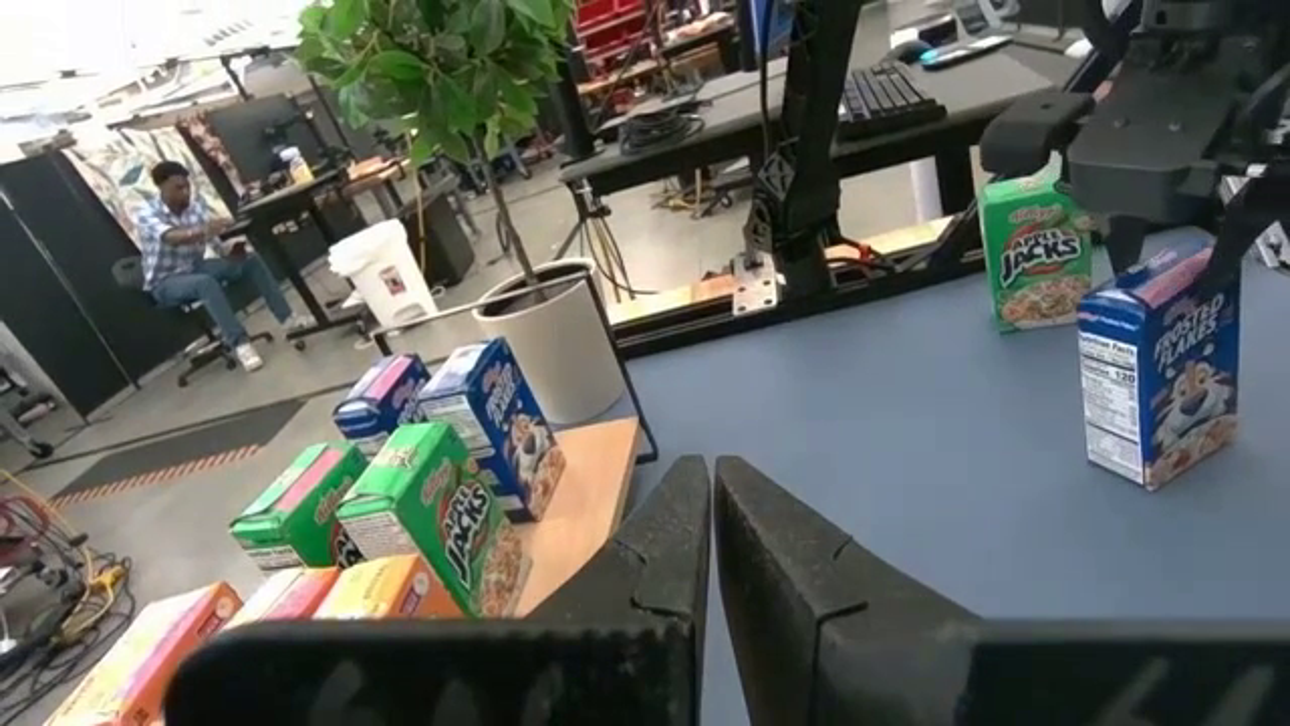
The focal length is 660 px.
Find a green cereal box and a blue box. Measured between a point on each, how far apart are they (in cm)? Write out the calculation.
Green cereal box: pixel (418, 507), depth ≈ 34.6 cm
Blue box: pixel (1157, 331), depth ≈ 33.7 cm
Gap in the image plane ≈ 39.9 cm
Depth gap = 34.6 - 33.7 = 0.9 cm
Total distance = √(gap in the image plane² + depth gap²) = √(39.9² + 0.9²) = 39.9 cm
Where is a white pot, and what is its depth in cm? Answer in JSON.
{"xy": [553, 331], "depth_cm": 60.5}
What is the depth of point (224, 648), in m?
0.035
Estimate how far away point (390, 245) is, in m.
3.585
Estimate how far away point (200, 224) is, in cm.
364.5
